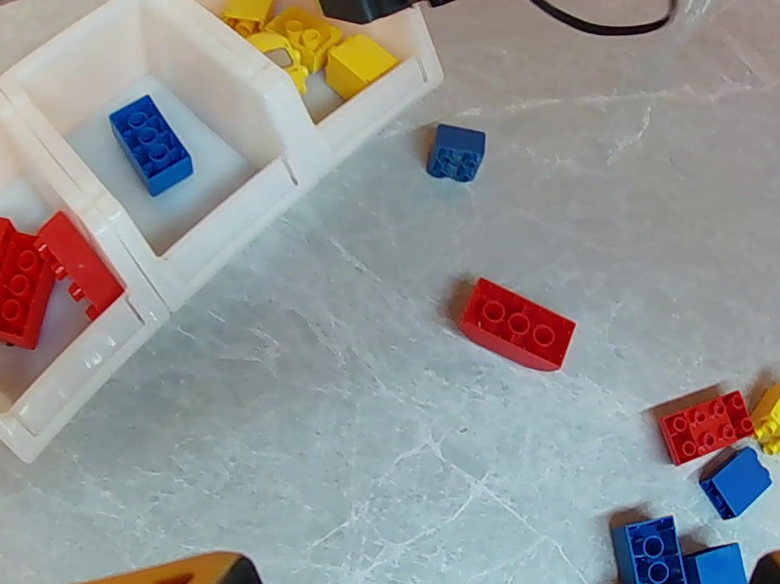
To pass between the blue lego at (143,131) and the red lego at (497,321) without going around either, which side of the blue lego at (143,131) should the fingers skim past, right or left?
right
To crop this photo so the red lego at (497,321) stays in but the blue lego at (143,131) is cut off, which side should I trim from, left or right?
left
Taking image rows numbered from the top, is the row of the blue lego at (143,131) minus the row of the blue brick at (731,486) negative or positive?
negative
